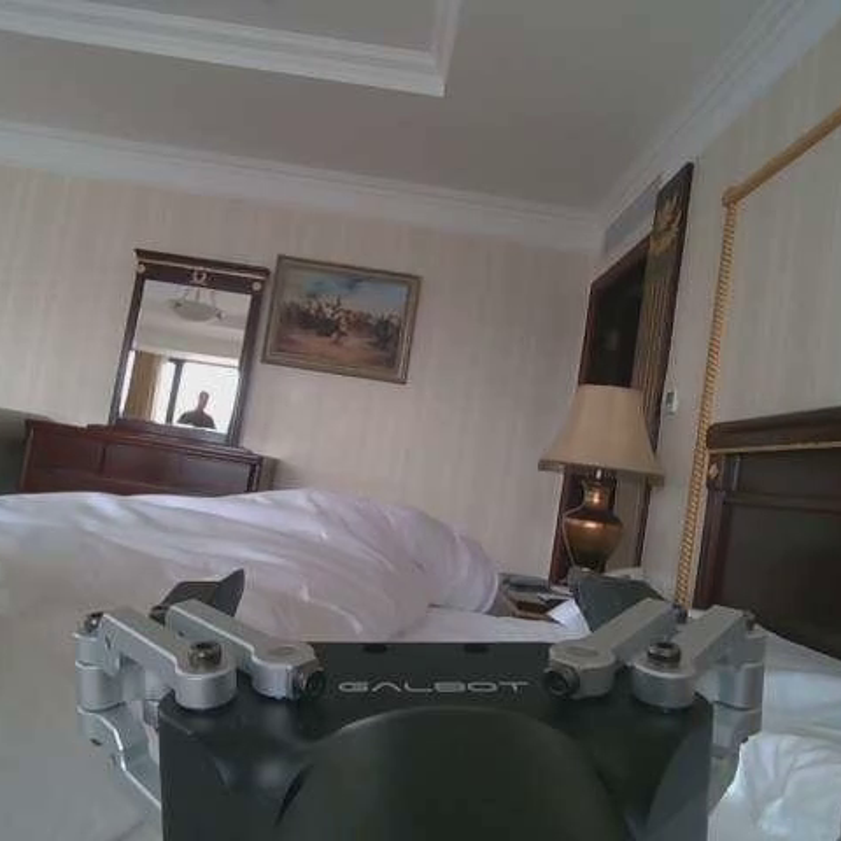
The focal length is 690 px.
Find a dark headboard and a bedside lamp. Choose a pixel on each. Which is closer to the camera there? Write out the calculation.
Dark headboard: at (826, 500), depth: about 147.6 cm
Bedside lamp: at (603, 437), depth: about 235.9 cm
Compare the depths: 147.6 < 235.9
Closer to the camera: dark headboard
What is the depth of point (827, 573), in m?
1.442
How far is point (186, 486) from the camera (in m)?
3.269
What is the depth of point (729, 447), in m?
1.885
